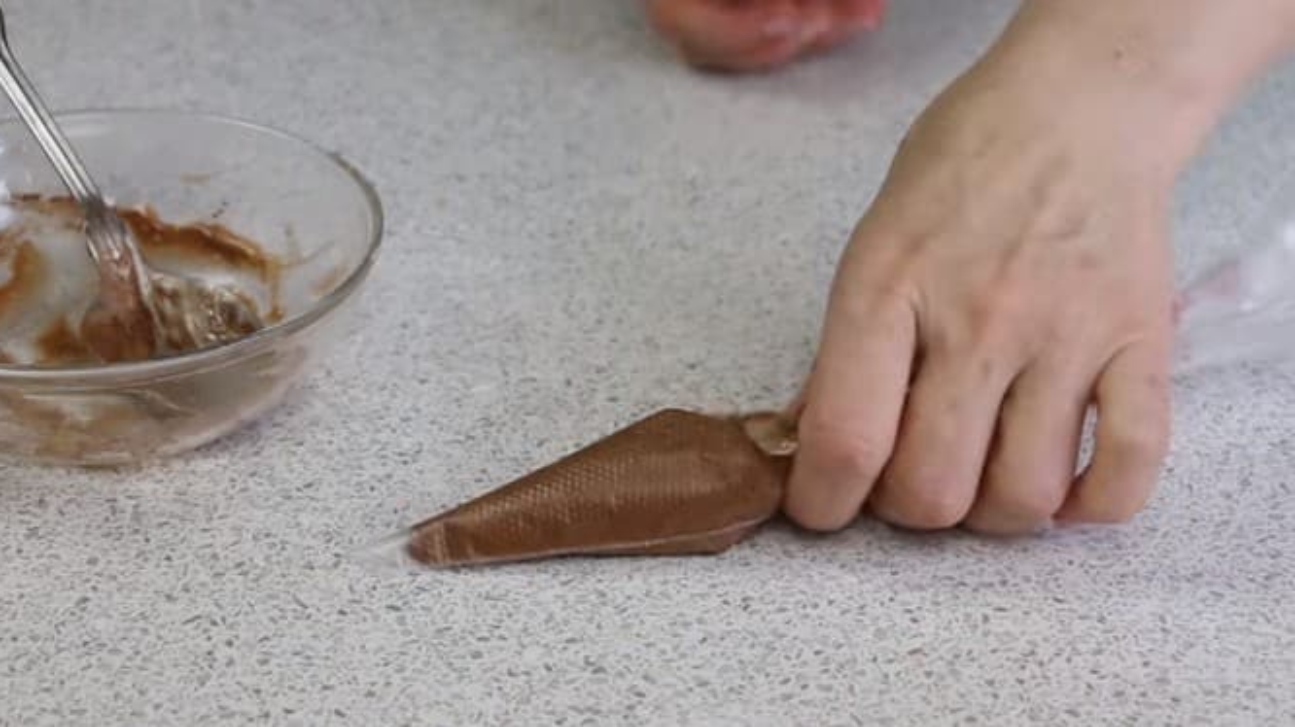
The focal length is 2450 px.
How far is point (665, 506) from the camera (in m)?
0.511
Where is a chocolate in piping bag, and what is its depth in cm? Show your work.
Position in the image: (625, 496)
Opposite edges: (407, 551), (792, 453)
Size in pixels = sqrt((792 - 407)^2 + (551 - 453)^2) = 397 px
Real size: about 8.3 cm
Distance from the camera = focal length * real size / size in pixels = 2450 * 8.3 / 397 = 51.2 cm
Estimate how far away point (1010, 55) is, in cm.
52.8
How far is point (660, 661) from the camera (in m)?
0.488
